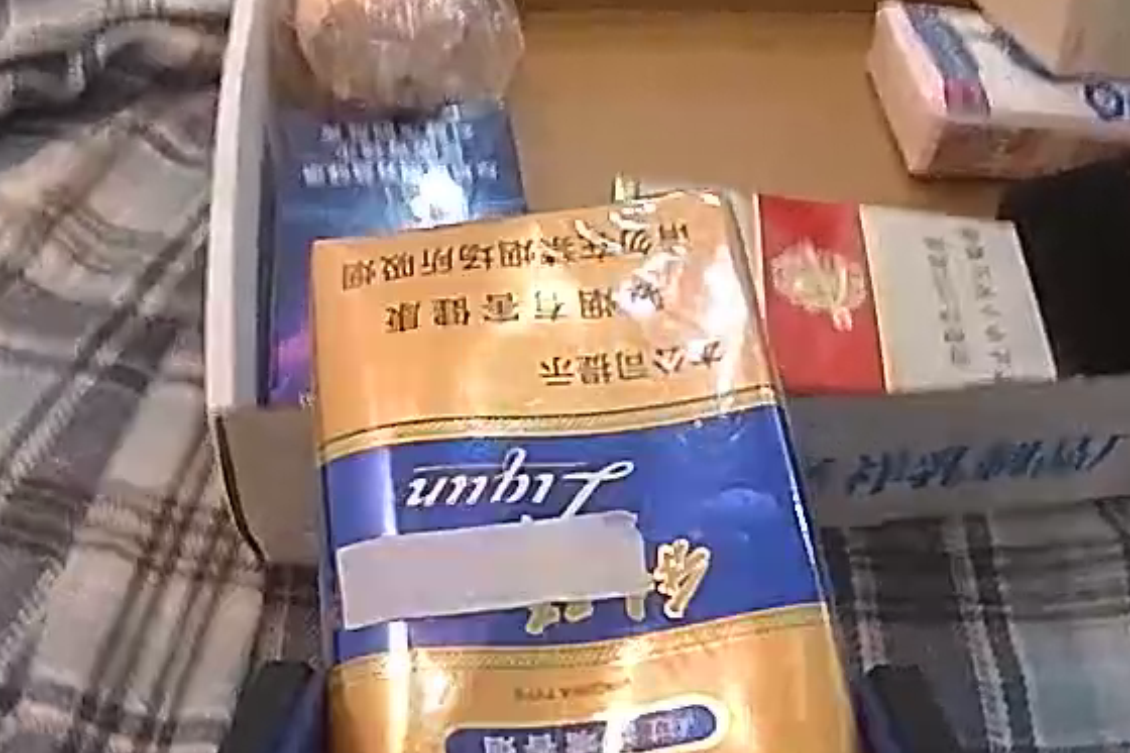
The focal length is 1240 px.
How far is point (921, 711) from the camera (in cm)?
10.8
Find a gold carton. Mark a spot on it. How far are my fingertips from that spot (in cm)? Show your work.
Where the fingertips would meet: at (588, 694), depth ~ 13.1 cm
Gold carton: at (570, 564), depth ~ 12.0 cm
Forward = object depth - fingertip depth = 12.0 - 13.1 = -1.1 cm
Right of the fingertips ~ -0.2 cm
Down from the fingertips ~ -1.6 cm
Straight-line distance = sqrt(forward**2 + right**2 + down**2) = sqrt((-1.1)**2 + (-0.2)**2 + (-1.6)**2) = 2.0 cm
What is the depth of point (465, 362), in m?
0.134
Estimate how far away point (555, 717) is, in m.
0.111
